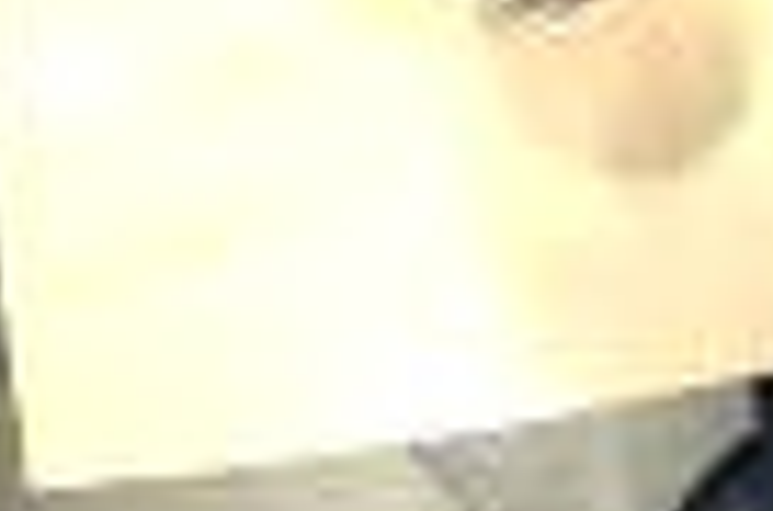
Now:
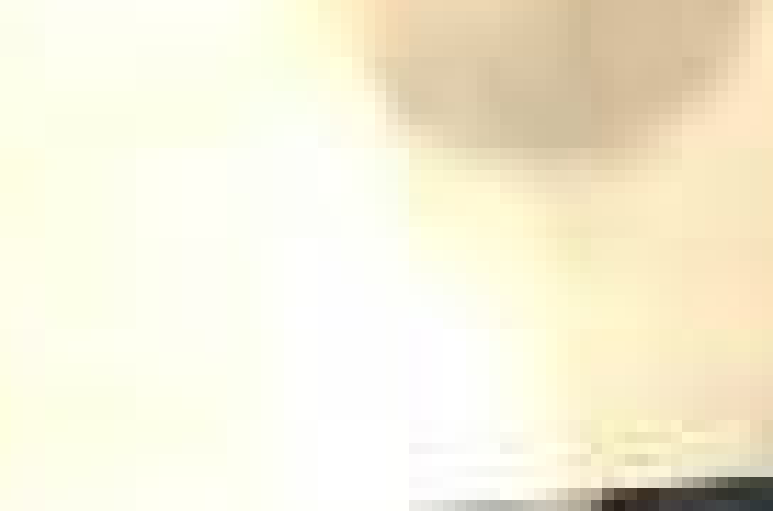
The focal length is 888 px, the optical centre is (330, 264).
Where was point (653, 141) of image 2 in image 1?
[726, 164]
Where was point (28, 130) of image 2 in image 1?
[285, 181]
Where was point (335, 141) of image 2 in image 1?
[519, 177]
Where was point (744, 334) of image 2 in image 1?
out of view
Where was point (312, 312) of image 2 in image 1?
[505, 292]
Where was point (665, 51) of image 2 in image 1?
[729, 108]
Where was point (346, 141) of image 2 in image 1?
[527, 177]
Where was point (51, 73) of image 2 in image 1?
[304, 141]
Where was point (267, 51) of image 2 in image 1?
[470, 120]
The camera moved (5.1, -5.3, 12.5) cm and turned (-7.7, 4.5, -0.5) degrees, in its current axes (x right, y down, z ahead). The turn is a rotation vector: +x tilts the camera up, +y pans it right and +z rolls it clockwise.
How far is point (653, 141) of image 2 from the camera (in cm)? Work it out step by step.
In image 1: (726, 164)
Lens distortion: too large to triangulate
Depth ~ 21.0 cm
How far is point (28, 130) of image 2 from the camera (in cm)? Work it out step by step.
In image 1: (285, 181)
Lens distortion: too large to triangulate
Depth ~ 30.4 cm
